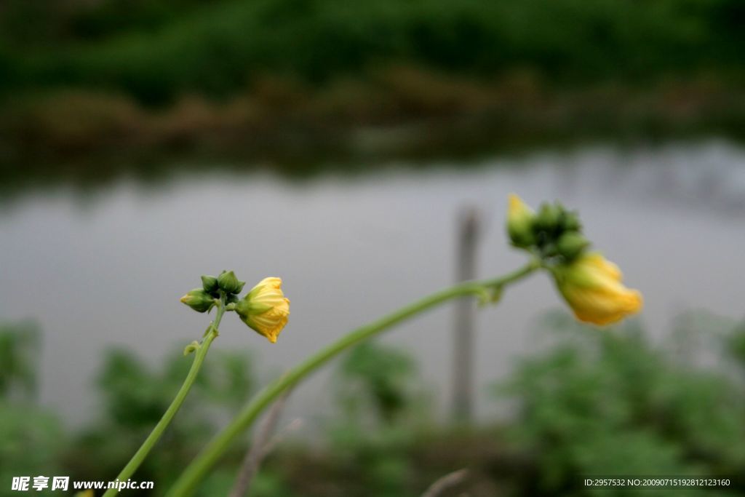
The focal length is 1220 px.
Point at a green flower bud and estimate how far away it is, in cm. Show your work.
Position in the image: (520, 222)
Edges: (514, 193), (524, 247)
Span in pixels = √((524 − 514)² + (247 − 193)²) = 55 px
Physical span ≈ 2.3 cm
Distance from the camera = focal length × physical span / span in pixels = 1220 × 2.3 / 55 = 51.0 cm
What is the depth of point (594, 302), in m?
0.500
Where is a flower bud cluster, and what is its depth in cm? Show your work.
Position in the image: (571, 261)
Edges: (510, 194), (625, 316)
Span in pixels = √((625 − 510)² + (316 − 194)²) = 168 px
Physical span ≈ 7.0 cm
Distance from the camera = focal length × physical span / span in pixels = 1220 × 7.0 / 168 = 50.8 cm
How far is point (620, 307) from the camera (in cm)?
50.3
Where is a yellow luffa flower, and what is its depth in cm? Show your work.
Position in the image: (596, 289)
Edges: (556, 268), (634, 313)
Span in pixels = √((634 − 556)² + (313 − 268)²) = 90 px
Physical span ≈ 3.7 cm
Distance from the camera = focal length × physical span / span in pixels = 1220 × 3.7 / 90 = 50.2 cm
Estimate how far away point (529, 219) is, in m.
0.524
